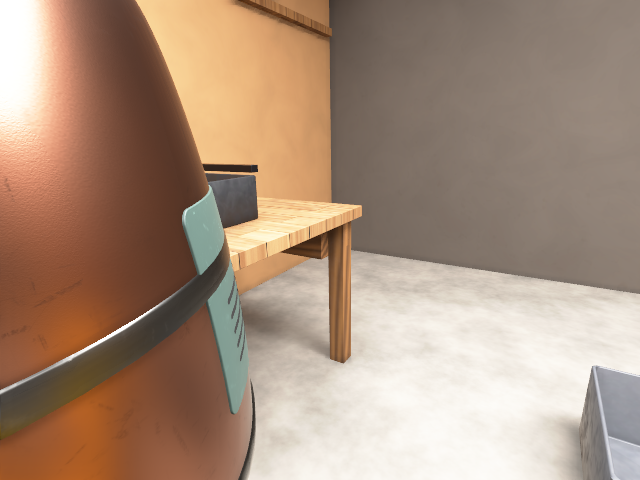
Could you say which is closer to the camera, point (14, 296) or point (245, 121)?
point (14, 296)

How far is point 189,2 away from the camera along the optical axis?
6.583ft

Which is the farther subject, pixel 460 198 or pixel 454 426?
pixel 460 198

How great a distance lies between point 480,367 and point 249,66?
7.454 ft

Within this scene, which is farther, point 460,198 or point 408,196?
point 408,196

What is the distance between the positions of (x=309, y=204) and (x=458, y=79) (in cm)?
185.3

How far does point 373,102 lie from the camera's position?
124.82 inches

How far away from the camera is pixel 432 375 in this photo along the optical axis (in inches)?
67.61

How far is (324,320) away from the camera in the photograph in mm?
2255

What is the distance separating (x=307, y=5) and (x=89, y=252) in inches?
130.34

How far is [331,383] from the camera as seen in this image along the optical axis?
167.7 cm

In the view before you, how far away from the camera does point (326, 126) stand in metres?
3.375

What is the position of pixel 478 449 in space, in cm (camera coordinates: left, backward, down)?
(-56.6, -130.9, 74.8)

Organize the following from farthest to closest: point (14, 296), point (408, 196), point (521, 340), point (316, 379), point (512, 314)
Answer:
1. point (408, 196)
2. point (512, 314)
3. point (521, 340)
4. point (316, 379)
5. point (14, 296)

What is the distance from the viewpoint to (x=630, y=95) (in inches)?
90.84

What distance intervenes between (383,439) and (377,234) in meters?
2.258

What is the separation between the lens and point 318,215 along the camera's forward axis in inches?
58.42

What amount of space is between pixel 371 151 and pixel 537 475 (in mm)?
2618

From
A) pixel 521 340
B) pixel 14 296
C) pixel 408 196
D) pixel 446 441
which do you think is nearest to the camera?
pixel 14 296

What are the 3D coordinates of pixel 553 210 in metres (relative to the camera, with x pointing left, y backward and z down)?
(-1.700, -2.671, -0.215)

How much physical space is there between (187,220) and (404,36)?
3209 mm

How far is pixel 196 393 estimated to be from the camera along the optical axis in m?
0.235

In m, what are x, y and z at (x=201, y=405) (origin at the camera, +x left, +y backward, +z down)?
(0.078, -0.240, 0.108)
